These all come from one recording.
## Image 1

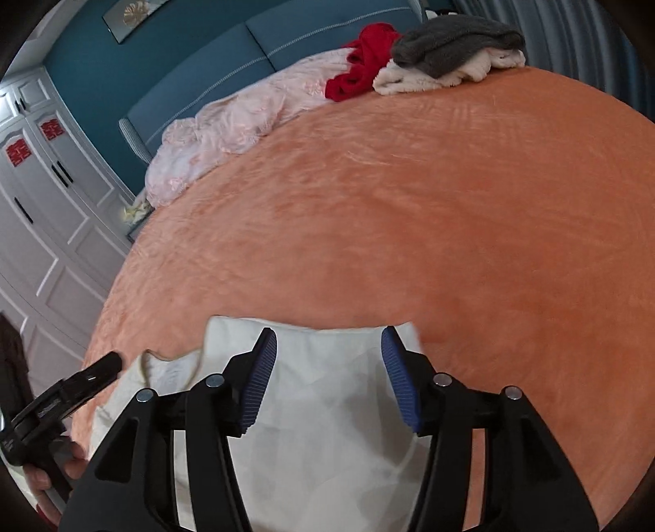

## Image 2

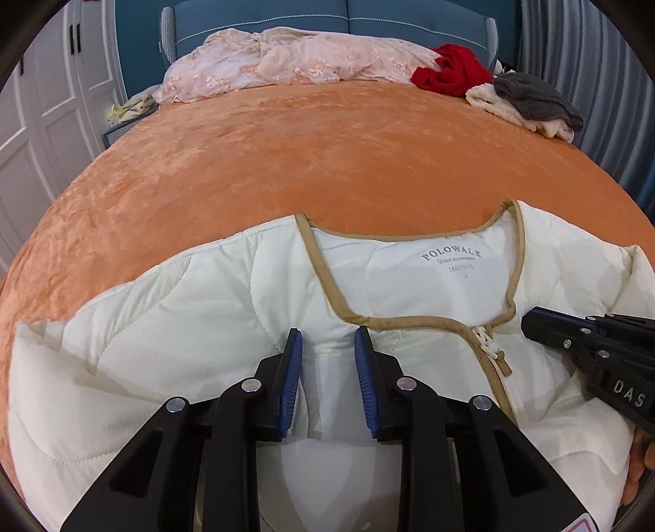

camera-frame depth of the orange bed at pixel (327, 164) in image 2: 0.229 m.
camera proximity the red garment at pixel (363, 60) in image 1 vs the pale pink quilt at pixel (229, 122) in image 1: The red garment.
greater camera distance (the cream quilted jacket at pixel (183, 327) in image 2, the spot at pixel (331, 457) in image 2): The cream quilted jacket at pixel (183, 327) in image 2.
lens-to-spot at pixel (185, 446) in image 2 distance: 0.050 m.
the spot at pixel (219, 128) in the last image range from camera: 0.339 m.
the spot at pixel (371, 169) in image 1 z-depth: 0.337 m.
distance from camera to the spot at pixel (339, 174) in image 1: 0.366 m.
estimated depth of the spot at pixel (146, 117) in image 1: 1.010 m.
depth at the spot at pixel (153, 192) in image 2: 0.213 m.
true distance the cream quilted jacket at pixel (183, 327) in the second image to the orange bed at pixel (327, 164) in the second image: 0.192 m.
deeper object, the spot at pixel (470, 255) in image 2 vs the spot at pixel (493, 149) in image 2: The spot at pixel (493, 149) in image 2.
